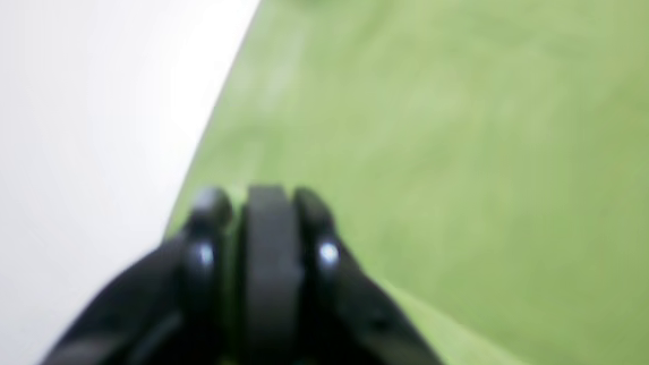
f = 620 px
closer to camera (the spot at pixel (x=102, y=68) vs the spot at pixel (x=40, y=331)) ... the spot at pixel (x=40, y=331)
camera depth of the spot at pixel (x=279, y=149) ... 179 mm
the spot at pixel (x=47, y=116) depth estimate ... 169 mm
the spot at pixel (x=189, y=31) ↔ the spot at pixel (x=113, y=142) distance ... 41 mm
